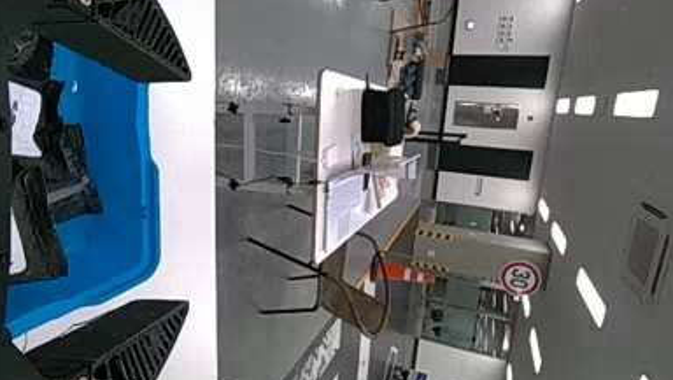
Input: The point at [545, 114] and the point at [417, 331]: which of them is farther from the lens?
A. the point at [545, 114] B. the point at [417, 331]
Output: B.
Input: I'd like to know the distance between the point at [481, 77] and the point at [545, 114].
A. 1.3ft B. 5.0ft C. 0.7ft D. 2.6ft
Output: B.
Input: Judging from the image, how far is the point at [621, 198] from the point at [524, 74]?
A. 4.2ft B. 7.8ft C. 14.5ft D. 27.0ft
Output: C.
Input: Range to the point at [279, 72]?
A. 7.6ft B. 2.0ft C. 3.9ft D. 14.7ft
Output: A.
